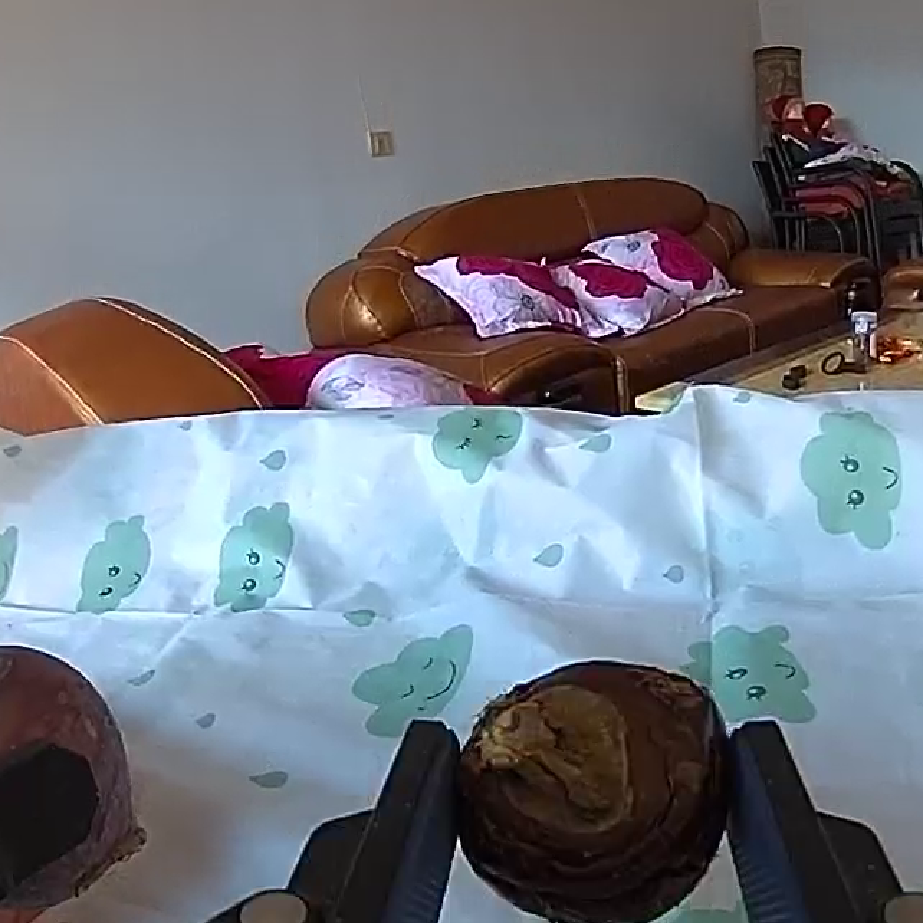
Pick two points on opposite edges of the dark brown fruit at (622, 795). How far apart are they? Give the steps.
Actual span ≈ 3.4 cm
Edge pixels: (459, 795), (726, 795)
Span in the image = 726 − 459 = 267 px
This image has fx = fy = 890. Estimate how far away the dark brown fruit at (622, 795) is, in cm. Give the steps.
Distance from the camera = focal length × actual span ÷ span in the image = 890 × 3.4 ÷ 267 = 11.3 cm
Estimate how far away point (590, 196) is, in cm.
327.6
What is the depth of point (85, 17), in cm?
197.5
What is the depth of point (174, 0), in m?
2.162
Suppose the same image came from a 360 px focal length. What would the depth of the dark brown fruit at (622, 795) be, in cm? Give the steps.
Distance from the camera = focal length × actual span ÷ span in the image = 360 × 3.4 ÷ 267 = 4.6 cm
